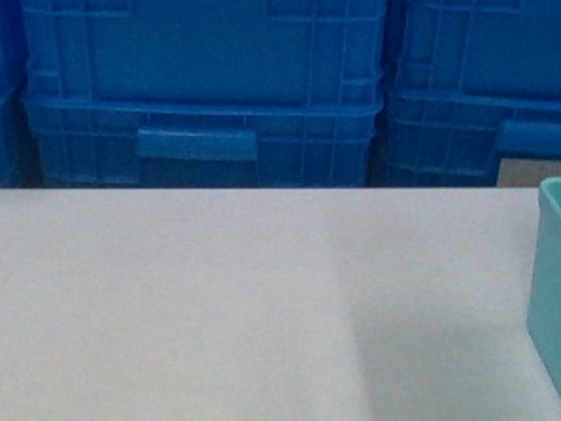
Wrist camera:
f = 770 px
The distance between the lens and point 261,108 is 65.4 centimeters.
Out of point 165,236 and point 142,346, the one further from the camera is point 165,236.
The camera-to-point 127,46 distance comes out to 62.3 centimeters.
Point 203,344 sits 47.3 centimeters from the camera.
